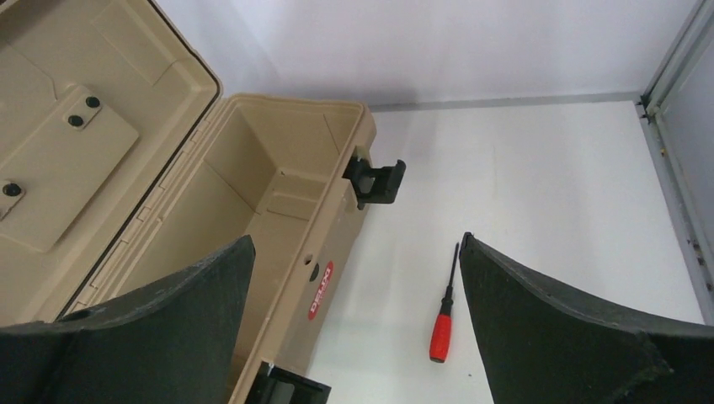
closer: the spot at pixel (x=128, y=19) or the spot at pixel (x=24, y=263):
the spot at pixel (x=24, y=263)
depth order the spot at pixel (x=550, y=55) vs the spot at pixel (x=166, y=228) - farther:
the spot at pixel (x=550, y=55)
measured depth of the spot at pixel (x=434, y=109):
678 millimeters
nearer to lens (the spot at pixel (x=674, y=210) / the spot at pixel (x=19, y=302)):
the spot at pixel (x=19, y=302)
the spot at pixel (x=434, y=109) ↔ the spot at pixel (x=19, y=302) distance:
643 millimeters
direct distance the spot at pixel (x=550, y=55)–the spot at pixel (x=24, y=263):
744 millimeters
